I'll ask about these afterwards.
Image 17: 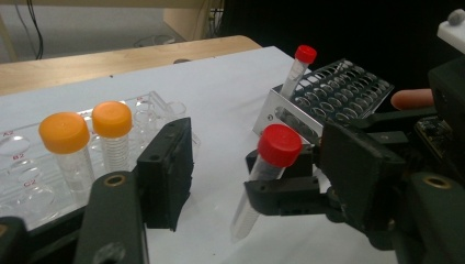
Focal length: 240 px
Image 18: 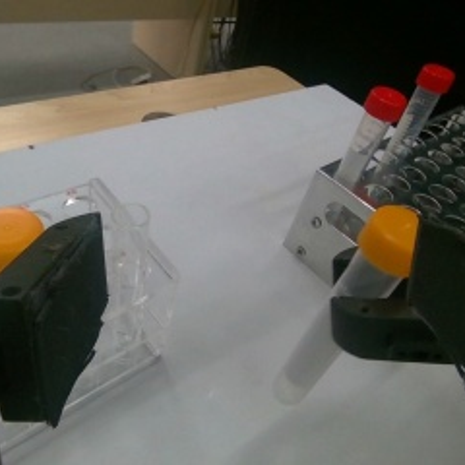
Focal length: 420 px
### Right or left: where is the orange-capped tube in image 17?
Left

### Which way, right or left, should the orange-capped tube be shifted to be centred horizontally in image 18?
Right

